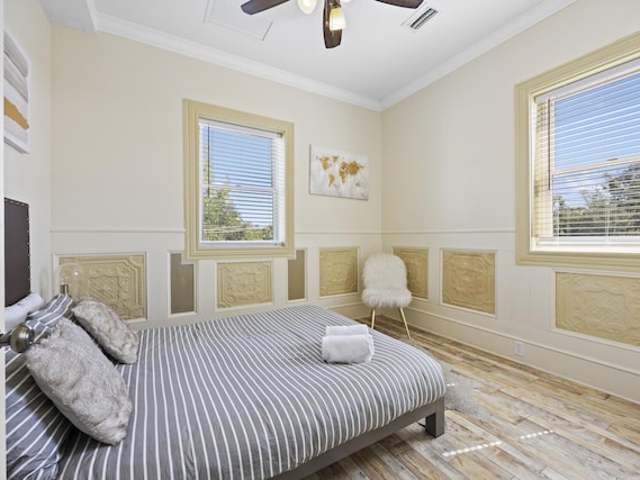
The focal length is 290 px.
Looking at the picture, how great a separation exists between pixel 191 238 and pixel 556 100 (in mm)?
3461

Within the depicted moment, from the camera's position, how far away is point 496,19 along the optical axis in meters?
2.49

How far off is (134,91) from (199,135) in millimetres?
613

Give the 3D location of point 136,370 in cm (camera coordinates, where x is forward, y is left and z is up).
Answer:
(159, 97, -69)

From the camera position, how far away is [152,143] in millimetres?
2745

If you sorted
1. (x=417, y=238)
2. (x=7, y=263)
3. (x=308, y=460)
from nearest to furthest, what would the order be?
(x=308, y=460)
(x=7, y=263)
(x=417, y=238)

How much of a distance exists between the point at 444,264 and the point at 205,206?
8.72ft

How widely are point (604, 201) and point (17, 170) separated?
394cm

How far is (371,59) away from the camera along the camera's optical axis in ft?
10.1

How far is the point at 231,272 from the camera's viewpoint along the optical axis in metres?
3.10

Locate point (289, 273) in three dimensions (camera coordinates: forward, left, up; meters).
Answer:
(3.43, 0.35, -0.39)

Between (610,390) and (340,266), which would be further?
(340,266)

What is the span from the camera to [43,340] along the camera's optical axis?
3.60ft

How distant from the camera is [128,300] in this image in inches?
104

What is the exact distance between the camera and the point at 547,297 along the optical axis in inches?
93.7

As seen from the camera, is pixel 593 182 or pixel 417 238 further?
pixel 417 238

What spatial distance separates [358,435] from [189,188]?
254cm

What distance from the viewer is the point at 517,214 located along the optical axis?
2.56 metres

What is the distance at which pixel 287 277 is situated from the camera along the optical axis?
3412mm

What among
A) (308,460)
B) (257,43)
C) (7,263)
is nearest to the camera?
(308,460)

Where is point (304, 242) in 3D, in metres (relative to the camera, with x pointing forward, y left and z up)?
(3.52, 0.18, -0.03)

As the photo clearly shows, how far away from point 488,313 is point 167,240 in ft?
10.4

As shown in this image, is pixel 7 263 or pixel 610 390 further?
pixel 610 390
